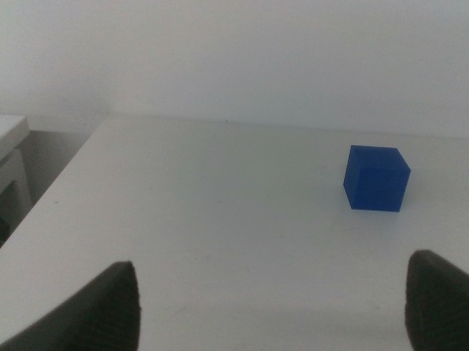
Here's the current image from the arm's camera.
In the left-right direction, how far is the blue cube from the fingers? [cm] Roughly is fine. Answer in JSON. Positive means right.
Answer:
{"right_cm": 11}
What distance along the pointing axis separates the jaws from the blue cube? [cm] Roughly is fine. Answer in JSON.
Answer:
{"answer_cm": 31}
